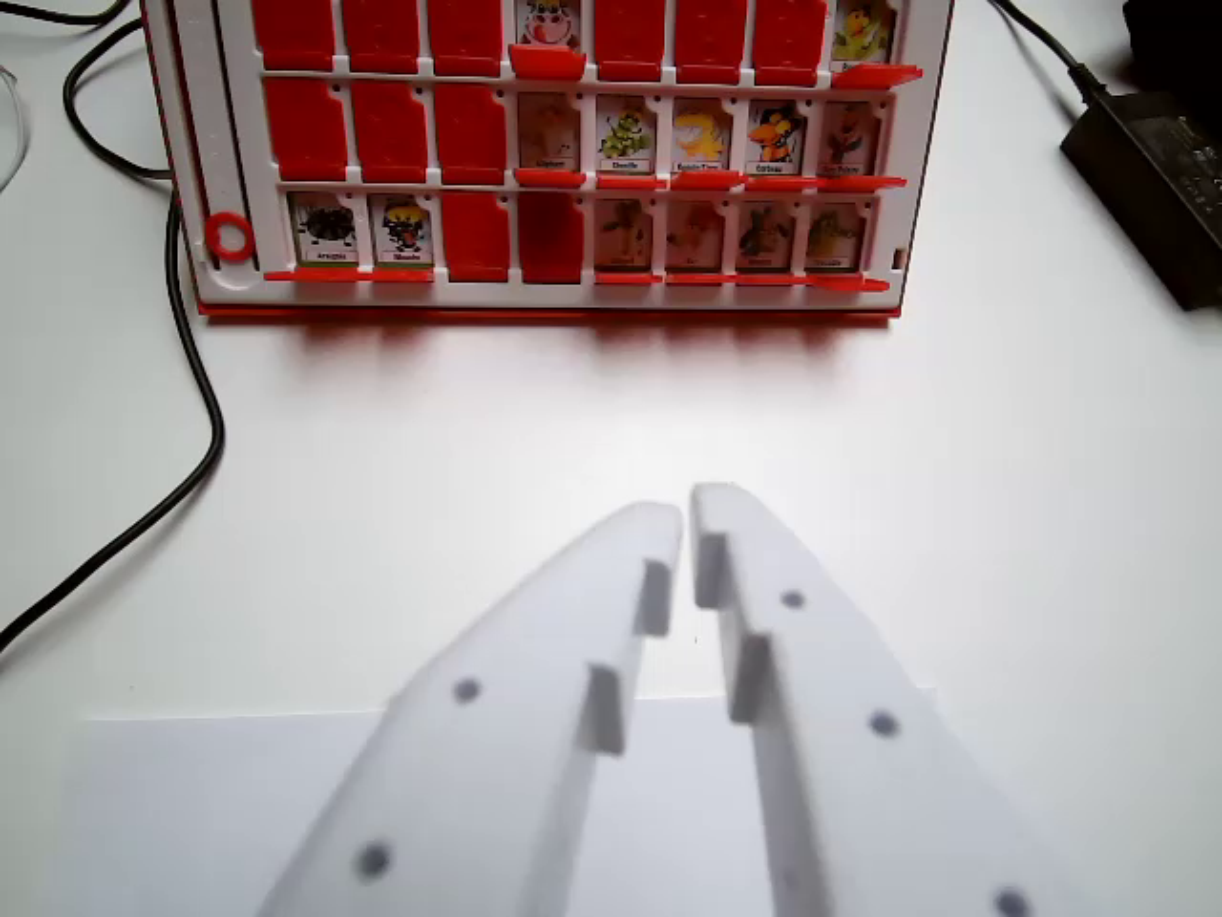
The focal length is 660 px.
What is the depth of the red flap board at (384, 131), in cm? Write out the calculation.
Physical size: about 2.7 cm
Edge pixels: (356, 133), (424, 129)
Size in the image = sqrt((424 - 356)^2 + (133 - 129)^2) = 68 px
Distance from the camera = focal length * physical size / size in the image = 660 * 2.7 / 68 = 26.2 cm
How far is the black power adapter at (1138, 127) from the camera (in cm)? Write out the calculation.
Physical size: about 6.1 cm
Edge pixels: (1081, 171), (1175, 100)
Size in the image = sqrt((1175 - 1081)^2 + (171 - 100)^2) = 118 px
Distance from the camera = focal length * physical size / size in the image = 660 * 6.1 / 118 = 34.1 cm
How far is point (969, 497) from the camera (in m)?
0.273
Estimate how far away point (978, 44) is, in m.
0.419
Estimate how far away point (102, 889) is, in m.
0.191
